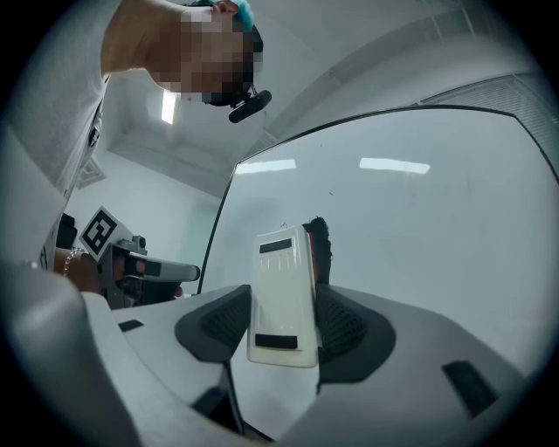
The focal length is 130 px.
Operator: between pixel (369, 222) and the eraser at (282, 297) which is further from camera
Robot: pixel (369, 222)
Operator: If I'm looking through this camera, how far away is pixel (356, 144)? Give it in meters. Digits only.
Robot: 0.272
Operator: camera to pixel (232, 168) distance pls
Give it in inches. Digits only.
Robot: 113.9
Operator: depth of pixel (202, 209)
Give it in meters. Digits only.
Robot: 2.252
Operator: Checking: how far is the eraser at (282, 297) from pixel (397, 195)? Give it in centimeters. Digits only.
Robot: 25.1
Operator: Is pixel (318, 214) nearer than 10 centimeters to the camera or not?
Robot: nope
